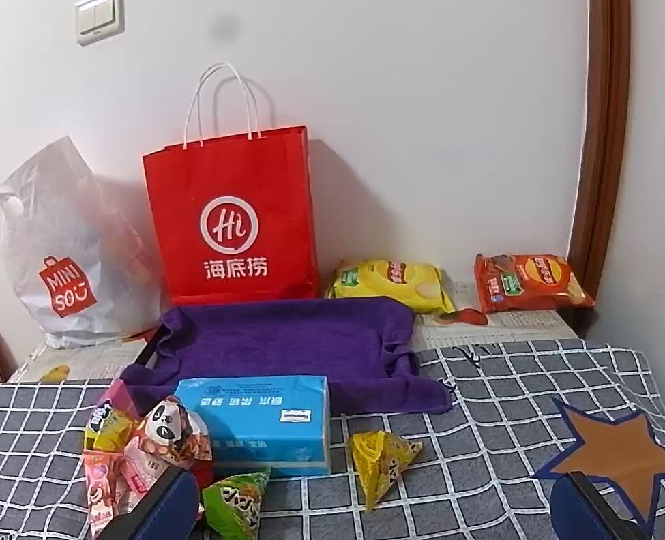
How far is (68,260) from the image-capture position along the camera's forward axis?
0.535 meters

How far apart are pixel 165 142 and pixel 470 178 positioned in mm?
492

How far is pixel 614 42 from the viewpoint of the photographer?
0.491 metres

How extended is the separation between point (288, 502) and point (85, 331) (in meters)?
0.467

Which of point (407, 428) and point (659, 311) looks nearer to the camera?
point (407, 428)

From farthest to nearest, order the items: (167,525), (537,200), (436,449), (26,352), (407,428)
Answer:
(26,352), (537,200), (407,428), (436,449), (167,525)

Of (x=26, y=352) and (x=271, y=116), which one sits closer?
(x=271, y=116)

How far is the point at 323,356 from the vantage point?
0.520m

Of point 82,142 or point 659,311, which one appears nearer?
point 659,311

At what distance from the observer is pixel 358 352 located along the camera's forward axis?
0.523 meters

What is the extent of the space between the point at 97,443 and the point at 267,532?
0.181m

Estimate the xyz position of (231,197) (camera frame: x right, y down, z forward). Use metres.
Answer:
(-0.136, -0.101, 0.556)

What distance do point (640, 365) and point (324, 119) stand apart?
587 millimetres

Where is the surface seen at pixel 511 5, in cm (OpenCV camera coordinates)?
(25.7, -43.3, 52.4)

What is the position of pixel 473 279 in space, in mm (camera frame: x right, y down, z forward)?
(248, 13, 721)

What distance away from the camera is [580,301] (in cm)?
60.6

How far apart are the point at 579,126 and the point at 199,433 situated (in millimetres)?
707

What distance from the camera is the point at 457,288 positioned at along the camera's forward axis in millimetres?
695

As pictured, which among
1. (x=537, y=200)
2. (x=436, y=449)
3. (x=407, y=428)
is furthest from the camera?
(x=537, y=200)

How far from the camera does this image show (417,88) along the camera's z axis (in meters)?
0.593

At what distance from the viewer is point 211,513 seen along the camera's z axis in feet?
0.886

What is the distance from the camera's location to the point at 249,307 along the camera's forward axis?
0.606 m
